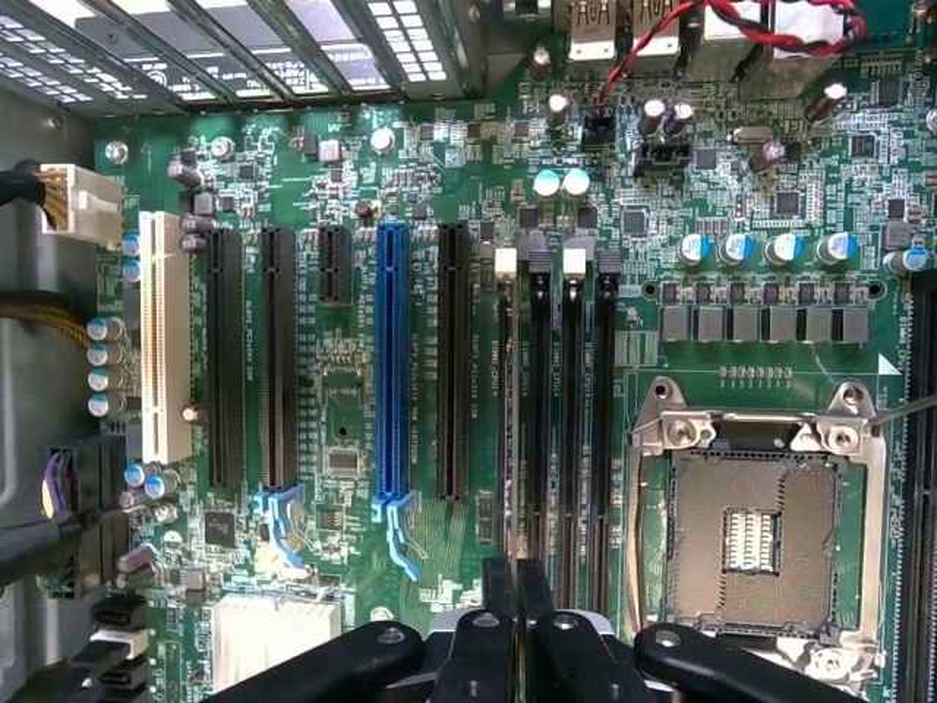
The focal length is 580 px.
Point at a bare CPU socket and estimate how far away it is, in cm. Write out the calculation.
Pixel: (762, 542)
Edges: (749, 631), (756, 454)
Span in the image = √((756 − 749)² + (631 − 454)²) = 177 px
Real span ≈ 5.7 cm
Depth = focal length × real span / span in the image = 580 × 5.7 / 177 = 18.7 cm
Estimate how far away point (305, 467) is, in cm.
20.5
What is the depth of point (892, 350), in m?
0.17
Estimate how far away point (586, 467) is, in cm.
18.9
